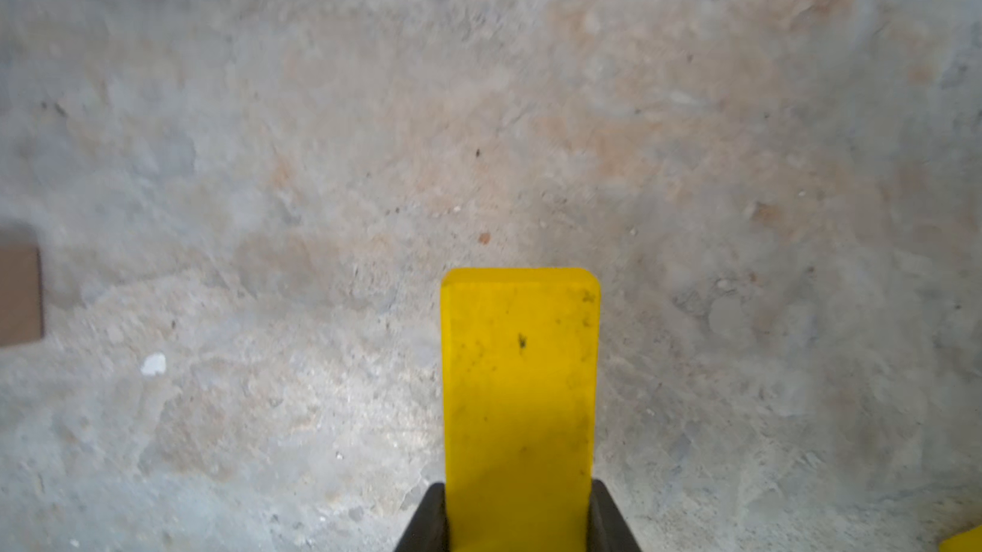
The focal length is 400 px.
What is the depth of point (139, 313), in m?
0.14
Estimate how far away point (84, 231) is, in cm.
13.5
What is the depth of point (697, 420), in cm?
13.0
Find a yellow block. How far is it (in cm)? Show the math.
Pixel: (518, 318)
Edges: (445, 438), (593, 438)
Size in the image = 593 - 445 = 148 px
Physical size ≈ 2.9 cm
Distance = focal length * physical size / size in the image = 400 * 2.9 / 148 = 7.8 cm
